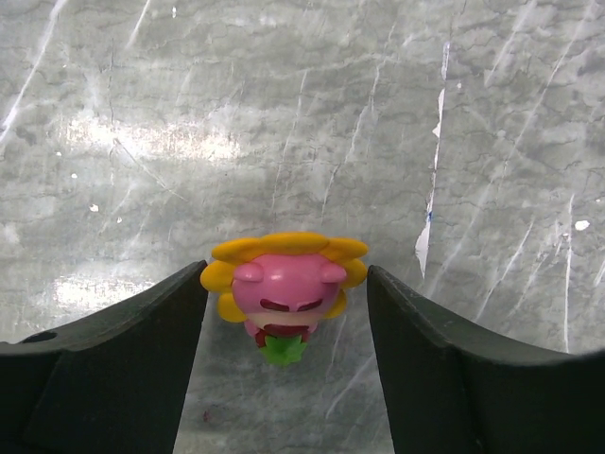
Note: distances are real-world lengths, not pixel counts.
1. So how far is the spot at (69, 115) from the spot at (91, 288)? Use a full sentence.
The Euclidean distance from the spot at (69, 115) to the spot at (91, 288) measures 7 centimeters.
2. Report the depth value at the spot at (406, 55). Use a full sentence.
The spot at (406, 55) has a depth from the camera of 17 centimeters.
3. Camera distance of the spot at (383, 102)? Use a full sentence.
As far as I can tell, the spot at (383, 102) is 17 centimeters from the camera.
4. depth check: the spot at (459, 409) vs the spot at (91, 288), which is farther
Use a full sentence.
Between the spot at (91, 288) and the spot at (459, 409), the one that lies farther from the camera is the spot at (91, 288).
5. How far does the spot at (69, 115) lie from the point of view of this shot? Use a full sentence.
The spot at (69, 115) lies at roughly 15 centimeters from the camera.
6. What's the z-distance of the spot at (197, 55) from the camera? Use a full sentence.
Relative to the camera, the spot at (197, 55) sits at a depth of 16 centimeters.
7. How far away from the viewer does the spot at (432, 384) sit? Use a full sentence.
In this image, the depth of the spot at (432, 384) is roughly 7 centimeters.
